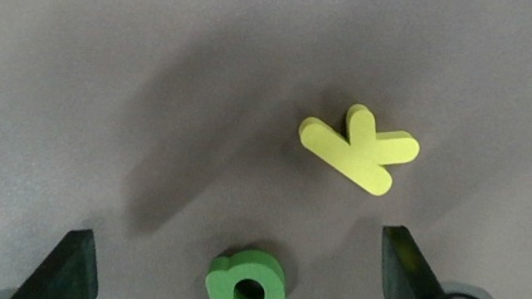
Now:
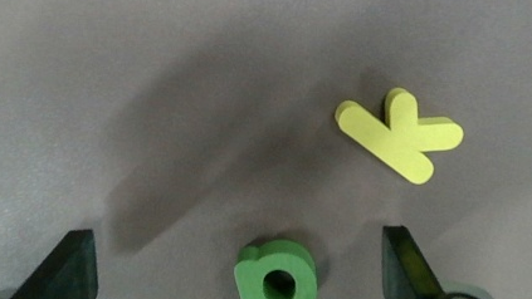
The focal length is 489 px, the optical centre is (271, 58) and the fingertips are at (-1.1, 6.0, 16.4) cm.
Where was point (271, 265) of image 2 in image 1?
[241, 275]
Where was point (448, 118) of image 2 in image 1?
[406, 132]
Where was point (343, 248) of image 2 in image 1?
[311, 256]
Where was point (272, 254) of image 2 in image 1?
[242, 264]
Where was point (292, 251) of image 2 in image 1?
[261, 261]
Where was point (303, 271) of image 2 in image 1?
[272, 280]
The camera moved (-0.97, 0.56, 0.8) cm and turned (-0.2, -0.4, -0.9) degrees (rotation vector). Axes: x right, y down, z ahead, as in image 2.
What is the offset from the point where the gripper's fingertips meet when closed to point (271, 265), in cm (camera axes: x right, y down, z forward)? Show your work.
Match in image 1: (241, 275)
Lens distortion: small
With the camera's turn undone = (241, 275) rotated by (0.2, 0.4, 0.9) degrees = (241, 272)
Parallax in x = 241 - 271 = -30 px
Pixels from centre = 241 - 271 = -30 px
Depth = (focal length * move right - pixels from centre * move ahead) / parallax = (489 * (-0.97) - (-30) * 0.8) / (-30) = (-474.33 - (-24)) / (-30) = -450.33 / (-30) = 15.0 cm
Right of the camera = (x - centre x) * depth / focal length = (271 - 271) * 15.0 / 489 = 0.0 cm
Down from the camera = (y - centre y) * depth / focal length = (265 - 58) * 15.0 / 489 = 6.3 cm
From the fingertips = (right, down, depth) - fingertips = (0.0, 6.3, 15.0) - (-1.1, 6.0, 16.4) = (1.1, 0.3, -1.4) cm
Between the fingers? yes
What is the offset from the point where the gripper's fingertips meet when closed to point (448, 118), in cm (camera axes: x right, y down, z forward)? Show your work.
Match in image 1: (406, 132)
Lens distortion: small
With the camera's turn undone = (406, 132) rotated by (0.2, 0.4, 0.9) degrees = (408, 133)
Parallax in x = 408 - 448 = -40 px
Pixels from centre = 408 - 271 = 137 px
Depth = (focal length * move right - pixels from centre * move ahead) / parallax = (489 * (-0.97) - 137 * 0.8) / (-40) = (-474.33 - 109.6) / (-40) = -583.93 / (-40) = 14.6 cm
Right of the camera = (x - centre x) * depth / focal length = (448 - 271) * 14.6 / 489 = 5.3 cm
Down from the camera = (y - centre y) * depth / focal length = (118 - 58) * 14.6 / 489 = 1.8 cm
From the fingertips = (right, down, depth) - fingertips = (5.3, 1.8, 14.6) - (-1.1, 6.0, 16.4) = (6.4, -4.2, -1.8) cm
Between the fingers? no
